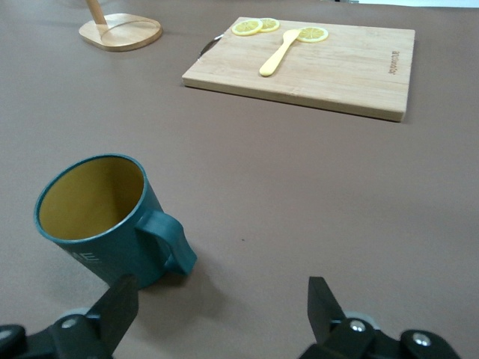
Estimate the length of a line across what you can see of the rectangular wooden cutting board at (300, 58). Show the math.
Real size ≈ 32.4 cm
Edge pixels: (216, 44), (409, 76)
Apparent size = √((409 − 216)² + (76 − 44)²) = 196 px
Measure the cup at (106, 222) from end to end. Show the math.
Real size ≈ 12.0 cm
Edge pixels: (69, 167), (148, 285)
Apparent size = √((148 − 69)² + (285 − 167)²) = 142 px
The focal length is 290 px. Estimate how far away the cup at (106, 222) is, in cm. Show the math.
Distance = focal length × real size ÷ apparent size = 290 × 12.0 ÷ 142 = 24.5 cm
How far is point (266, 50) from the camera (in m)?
0.492
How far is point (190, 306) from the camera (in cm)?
24.9
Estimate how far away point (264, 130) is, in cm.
38.6
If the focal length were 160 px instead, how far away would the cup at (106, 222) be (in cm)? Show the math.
Distance = focal length × real size ÷ apparent size = 160 × 12.0 ÷ 142 = 13.5 cm
